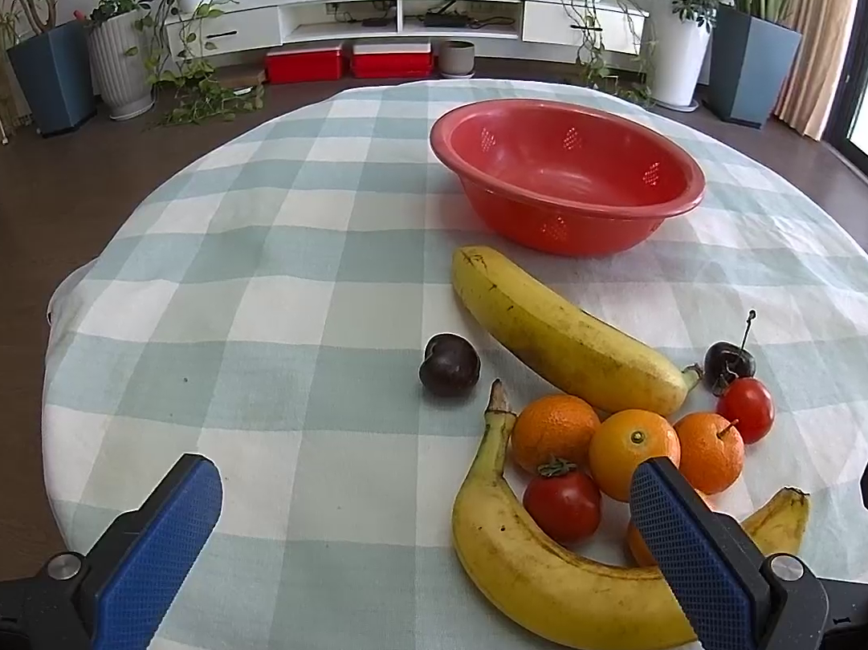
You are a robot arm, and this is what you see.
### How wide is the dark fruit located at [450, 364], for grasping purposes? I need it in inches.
1.1 in.

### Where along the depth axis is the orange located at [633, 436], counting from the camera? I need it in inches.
6.9 in.

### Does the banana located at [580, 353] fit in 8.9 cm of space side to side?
Yes.

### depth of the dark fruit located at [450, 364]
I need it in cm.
23.8 cm.

